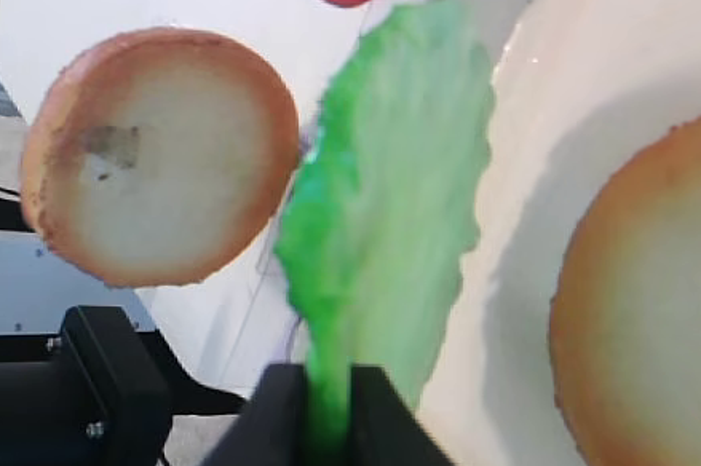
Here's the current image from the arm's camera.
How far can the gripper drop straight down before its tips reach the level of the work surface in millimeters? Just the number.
108

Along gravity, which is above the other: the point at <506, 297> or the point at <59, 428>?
point at <59, 428>

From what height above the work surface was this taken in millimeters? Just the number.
187

